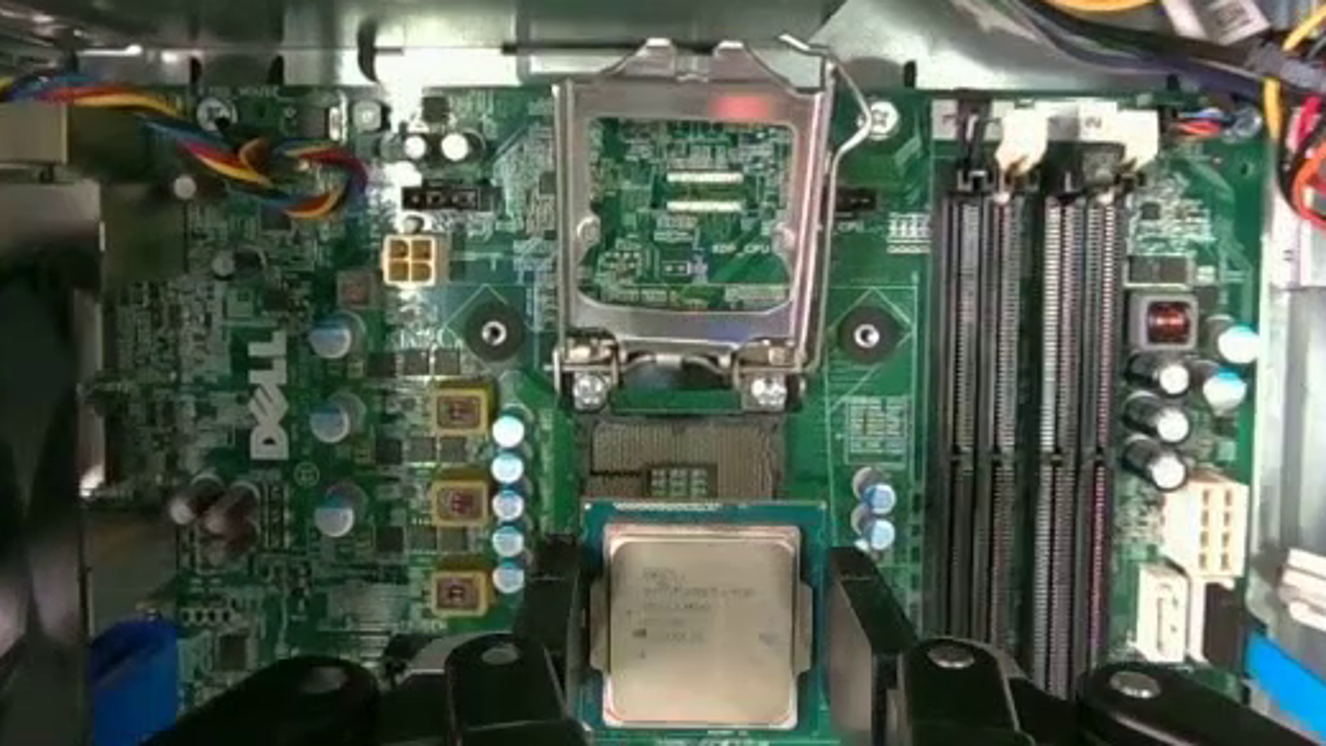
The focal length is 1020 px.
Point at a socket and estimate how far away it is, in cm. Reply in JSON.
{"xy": [668, 450], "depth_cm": 20.3}
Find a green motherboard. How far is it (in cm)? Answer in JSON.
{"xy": [312, 397], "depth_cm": 20.6}
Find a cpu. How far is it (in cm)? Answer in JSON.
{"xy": [698, 632], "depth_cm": 15.3}
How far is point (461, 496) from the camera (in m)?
0.199
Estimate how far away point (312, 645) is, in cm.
20.9
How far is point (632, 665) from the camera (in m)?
0.154
